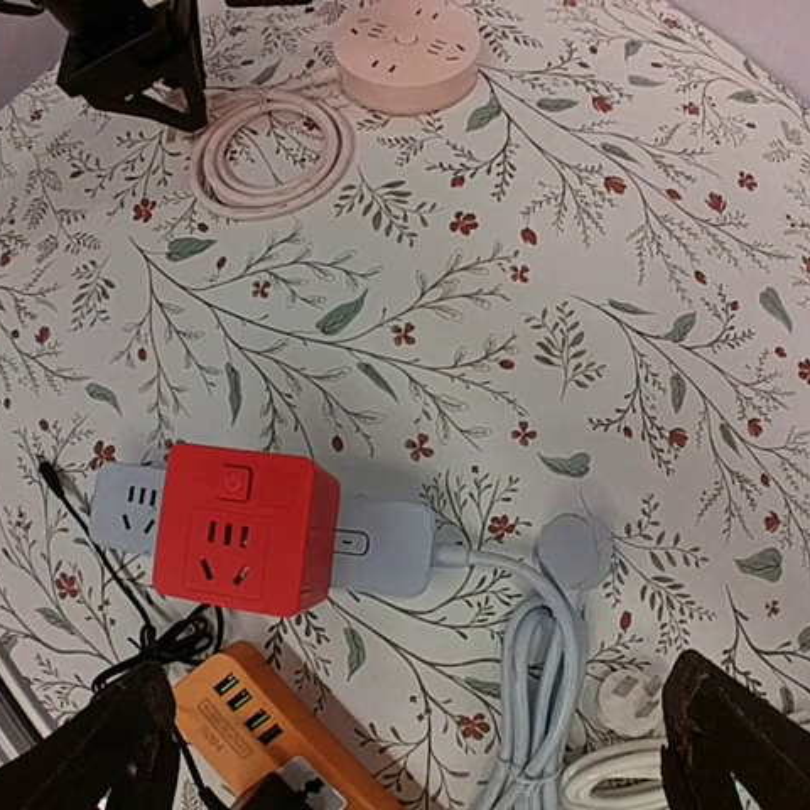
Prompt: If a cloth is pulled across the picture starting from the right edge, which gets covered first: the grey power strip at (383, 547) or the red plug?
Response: the grey power strip

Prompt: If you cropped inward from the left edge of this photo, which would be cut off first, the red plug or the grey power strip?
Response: the red plug

